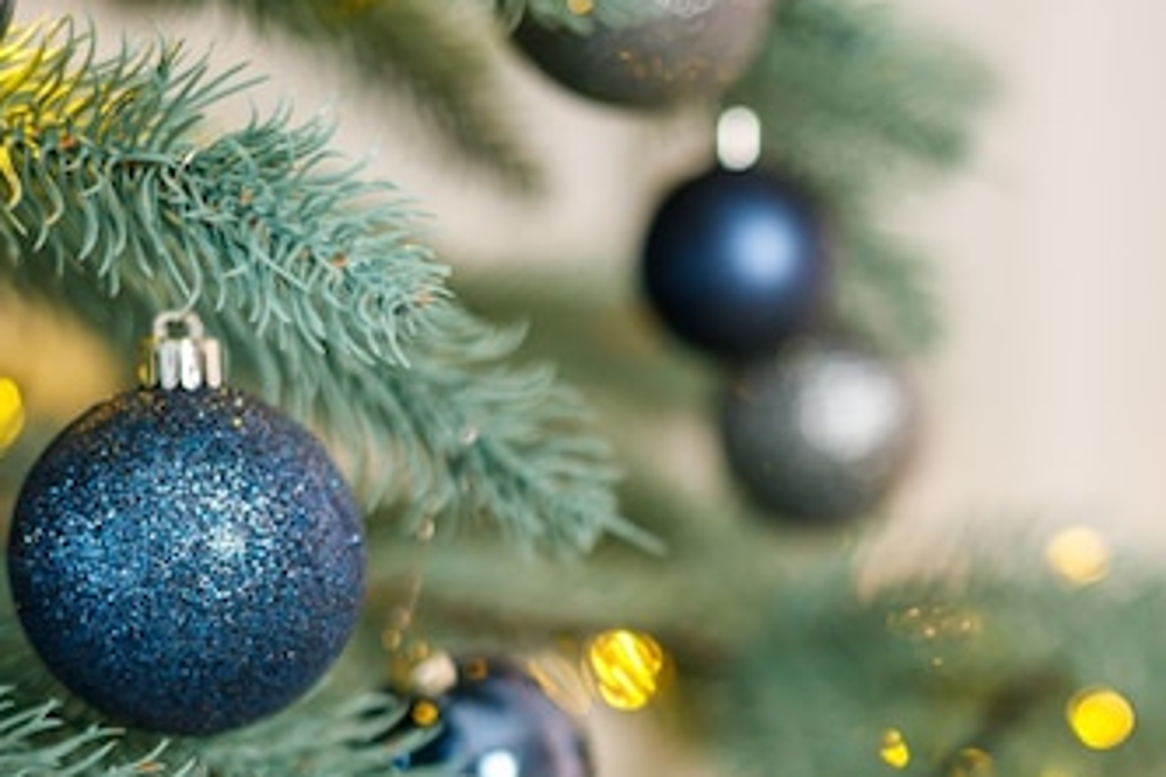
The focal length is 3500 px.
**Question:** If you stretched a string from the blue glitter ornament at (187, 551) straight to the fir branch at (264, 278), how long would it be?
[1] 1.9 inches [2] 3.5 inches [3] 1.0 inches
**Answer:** 1

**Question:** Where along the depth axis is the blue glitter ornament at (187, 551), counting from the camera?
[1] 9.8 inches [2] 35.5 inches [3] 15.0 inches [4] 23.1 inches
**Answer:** 4

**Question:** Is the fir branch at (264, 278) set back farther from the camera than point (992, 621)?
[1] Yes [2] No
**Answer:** 2

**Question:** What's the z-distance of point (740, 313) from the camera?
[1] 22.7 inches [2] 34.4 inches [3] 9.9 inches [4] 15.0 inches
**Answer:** 2

